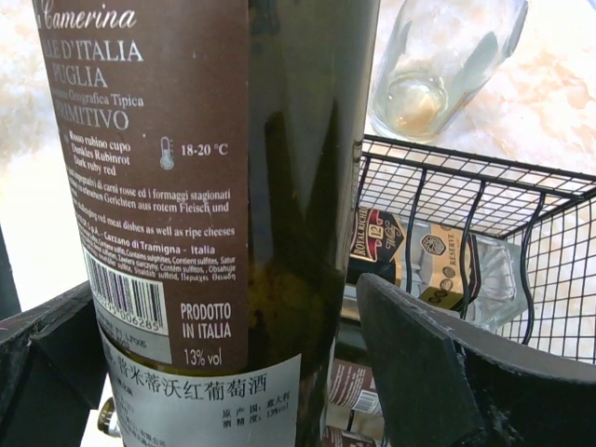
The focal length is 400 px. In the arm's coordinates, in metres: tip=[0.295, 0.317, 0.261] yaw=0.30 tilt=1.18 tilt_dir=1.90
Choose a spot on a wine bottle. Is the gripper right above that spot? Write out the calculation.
Wine bottle: pixel (209, 88)
Going straight down, the gripper lands at: (236, 281)
Gap right in the picture ≈ 0.002 m
Gap up in the picture ≈ 0.014 m
Picture right, in the arm's axes = (cos(yaw), sin(yaw)) = (cos(0.30), sin(0.30)) = (0.955, 0.296)
Picture up, in the arm's axes = (-sin(yaw), cos(yaw)) = (-0.296, 0.955)
Move = gap right × picture right + gap up × picture up = 0.002 × (0.955, 0.296) + 0.014 × (-0.296, 0.955) = (-0.002, 0.014) m
New position = tip + move = (0.295, 0.317) + (-0.002, 0.014) = (0.293, 0.331) m
Length of the move = √((-0.002)² + 0.014²) = 0.014 m
Lined up (within 0.02 m)? 0.014 < 0.02, so yes
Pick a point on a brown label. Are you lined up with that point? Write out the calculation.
Brown label: pixel (146, 60)
Going straight down, the gripper lands at: (236, 281)
Gap right in the picture ≈ -0.007 m
Gap up in the picture ≈ 0.017 m
Picture right, in the arm's axes = (cos(yaw), sin(yaw)) = (cos(0.30), sin(0.30)) = (0.955, 0.296)
Picture up, in the arm's axes = (-sin(yaw), cos(yaw)) = (-0.296, 0.955)
Move = gap right × picture right + gap up × picture up = -0.007 × (0.955, 0.296) + 0.017 × (-0.296, 0.955) = (-0.012, 0.014) m
New position = tip + move = (0.295, 0.317) + (-0.012, 0.014) = (0.283, 0.331) m
Length of the move = √((-0.012)² + 0.014²) = 0.018 m
Lined up (within 0.02 m)? 0.018 < 0.02, so yes
